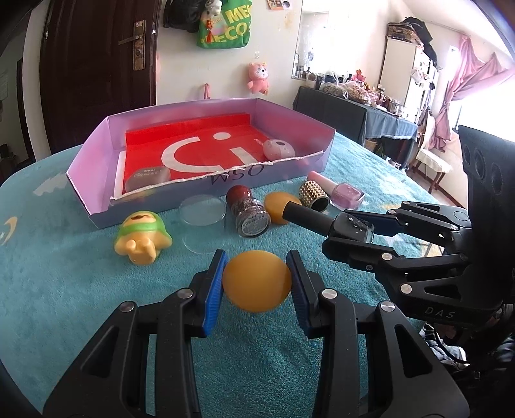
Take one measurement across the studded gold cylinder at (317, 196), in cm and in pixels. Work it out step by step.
Actual size ≈ 3.5 cm
Edges: (299, 189), (329, 201)
Size in the image = √((329 − 299)² + (201 − 189)²) = 32 px
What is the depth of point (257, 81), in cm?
114.3
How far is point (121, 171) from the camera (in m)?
0.232
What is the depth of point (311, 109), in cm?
132.5
